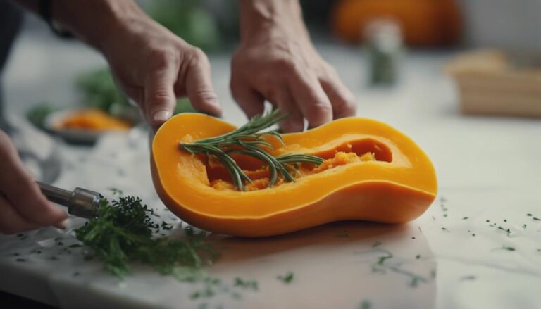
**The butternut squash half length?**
0.211 m

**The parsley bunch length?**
0.102 m

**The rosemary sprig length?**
0.112 m

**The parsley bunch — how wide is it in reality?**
0.052 m

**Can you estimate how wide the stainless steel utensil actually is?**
0.020 m

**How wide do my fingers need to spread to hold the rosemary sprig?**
0.057 m

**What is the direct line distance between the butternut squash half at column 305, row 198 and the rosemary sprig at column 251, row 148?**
0.070 m

